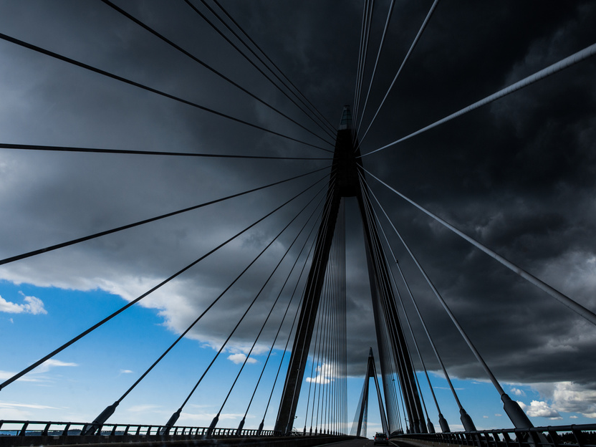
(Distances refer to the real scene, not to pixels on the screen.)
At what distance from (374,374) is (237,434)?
61.6 m

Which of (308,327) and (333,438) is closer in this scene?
(308,327)

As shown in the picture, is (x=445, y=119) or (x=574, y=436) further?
(x=445, y=119)

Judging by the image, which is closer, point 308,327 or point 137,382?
point 137,382

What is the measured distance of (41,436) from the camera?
10.9m

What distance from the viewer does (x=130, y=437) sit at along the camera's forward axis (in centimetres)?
1479

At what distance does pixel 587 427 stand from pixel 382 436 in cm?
4709

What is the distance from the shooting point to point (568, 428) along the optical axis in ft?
17.7

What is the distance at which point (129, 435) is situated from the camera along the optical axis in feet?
50.9

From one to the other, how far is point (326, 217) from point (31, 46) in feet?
64.5

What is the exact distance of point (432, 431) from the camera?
23766 millimetres

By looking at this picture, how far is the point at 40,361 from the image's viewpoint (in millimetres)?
6883

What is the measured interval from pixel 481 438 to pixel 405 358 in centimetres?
1282

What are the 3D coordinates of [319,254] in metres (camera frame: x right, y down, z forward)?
(1.34, 1.92, 24.72)

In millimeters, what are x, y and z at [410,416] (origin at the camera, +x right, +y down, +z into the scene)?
(8300, 14224, 29294)

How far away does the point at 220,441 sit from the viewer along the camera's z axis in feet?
42.4

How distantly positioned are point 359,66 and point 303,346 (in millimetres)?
15285

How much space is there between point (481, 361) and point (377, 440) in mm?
38501

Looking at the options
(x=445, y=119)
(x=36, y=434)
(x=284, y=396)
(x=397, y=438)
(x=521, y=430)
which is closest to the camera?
(x=521, y=430)

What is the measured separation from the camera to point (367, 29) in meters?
12.9

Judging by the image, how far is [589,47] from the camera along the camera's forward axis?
4441 mm

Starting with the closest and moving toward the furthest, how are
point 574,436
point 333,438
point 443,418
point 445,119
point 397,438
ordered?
point 574,436
point 445,119
point 443,418
point 333,438
point 397,438

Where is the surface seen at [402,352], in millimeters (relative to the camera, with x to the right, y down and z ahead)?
(6762, 8298, 25676)
